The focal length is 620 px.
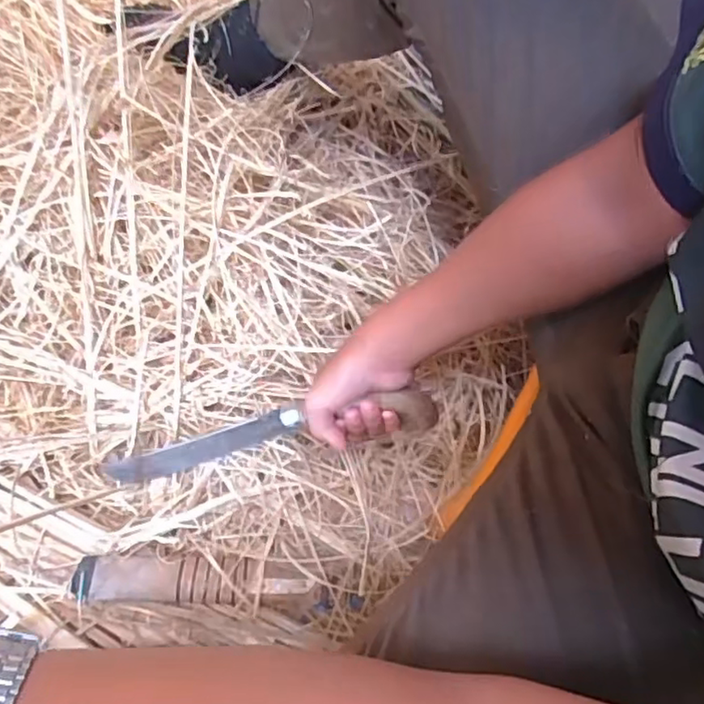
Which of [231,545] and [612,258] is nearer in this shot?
[612,258]

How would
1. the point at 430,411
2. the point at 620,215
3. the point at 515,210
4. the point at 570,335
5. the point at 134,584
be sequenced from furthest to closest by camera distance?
the point at 134,584
the point at 430,411
the point at 570,335
the point at 515,210
the point at 620,215

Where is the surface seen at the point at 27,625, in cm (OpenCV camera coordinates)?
(-34.2, 28.9, 65.2)

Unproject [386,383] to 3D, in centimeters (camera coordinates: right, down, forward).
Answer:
(3.0, 2.8, 54.1)

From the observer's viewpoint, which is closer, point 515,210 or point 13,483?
point 515,210

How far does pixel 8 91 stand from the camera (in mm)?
701

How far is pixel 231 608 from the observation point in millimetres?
664

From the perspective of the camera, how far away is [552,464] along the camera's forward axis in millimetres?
391

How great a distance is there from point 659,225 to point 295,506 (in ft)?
1.534

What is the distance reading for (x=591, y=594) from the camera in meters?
0.320

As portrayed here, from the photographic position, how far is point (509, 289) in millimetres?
428

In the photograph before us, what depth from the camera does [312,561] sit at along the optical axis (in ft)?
2.164

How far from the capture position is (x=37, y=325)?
695 mm

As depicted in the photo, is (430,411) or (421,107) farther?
(421,107)

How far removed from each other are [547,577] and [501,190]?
276 millimetres

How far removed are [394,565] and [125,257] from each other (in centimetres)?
44.9

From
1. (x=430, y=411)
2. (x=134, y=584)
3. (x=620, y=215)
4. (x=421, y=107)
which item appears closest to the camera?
(x=620, y=215)

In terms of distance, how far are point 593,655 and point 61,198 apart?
0.636 m

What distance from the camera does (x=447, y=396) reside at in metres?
0.679

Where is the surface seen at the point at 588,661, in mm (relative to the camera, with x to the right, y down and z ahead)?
(115, 150, 299)

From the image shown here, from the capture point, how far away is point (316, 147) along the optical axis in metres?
0.776

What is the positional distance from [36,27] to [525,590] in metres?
0.738

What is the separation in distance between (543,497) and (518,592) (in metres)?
0.068
